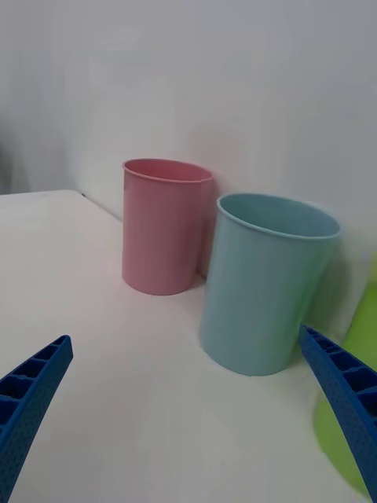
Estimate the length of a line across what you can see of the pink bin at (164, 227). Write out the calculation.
Real span ≈ 26.6 cm
Edges: (169, 295), (170, 160)
Apparent span = sqrt((170 - 169)^2 + (295 - 160)^2) = 135 px
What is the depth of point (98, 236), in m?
0.776
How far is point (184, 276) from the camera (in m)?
0.588
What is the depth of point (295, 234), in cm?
47.3
